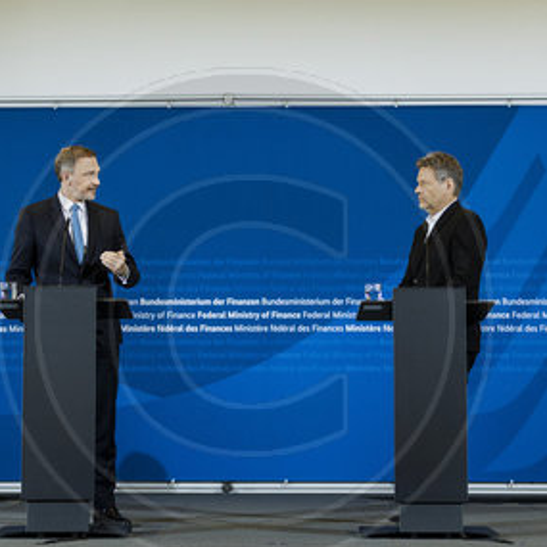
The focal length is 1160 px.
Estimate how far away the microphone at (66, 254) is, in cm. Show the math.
Opposite edges: (71, 215), (63, 285)
Physical span across the view ≈ 32.9 cm
Span in pixels = √((71 − 63)² + (285 − 215)²) = 70 px
Depth = focal length × physical span ÷ span in pixels = 1160 × 32.9 ÷ 70 = 545.2 cm
